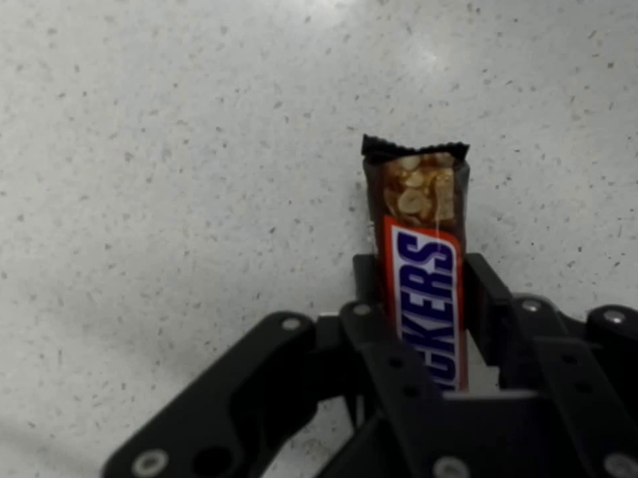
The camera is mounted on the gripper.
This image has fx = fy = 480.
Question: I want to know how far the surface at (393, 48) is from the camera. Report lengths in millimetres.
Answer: Roughly 192 millimetres.

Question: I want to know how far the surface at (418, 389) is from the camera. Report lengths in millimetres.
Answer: Roughly 89 millimetres.

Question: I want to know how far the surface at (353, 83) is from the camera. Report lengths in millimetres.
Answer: Roughly 194 millimetres.

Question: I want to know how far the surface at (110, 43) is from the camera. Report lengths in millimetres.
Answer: Roughly 189 millimetres.

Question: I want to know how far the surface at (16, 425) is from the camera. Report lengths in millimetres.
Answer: Roughly 217 millimetres.

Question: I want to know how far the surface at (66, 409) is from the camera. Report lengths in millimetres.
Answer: Roughly 216 millimetres.

